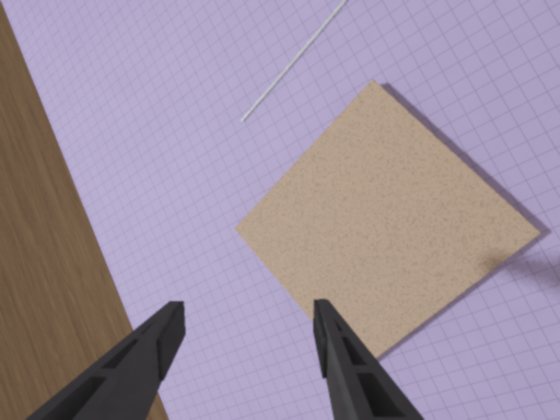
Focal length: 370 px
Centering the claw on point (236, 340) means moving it three centimetres left and sixteen centimetres down.
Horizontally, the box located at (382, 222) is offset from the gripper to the right.
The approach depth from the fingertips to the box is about twenty centimetres.
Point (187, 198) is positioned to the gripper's left.
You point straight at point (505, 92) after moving twenty centimetres right and ten centimetres up.
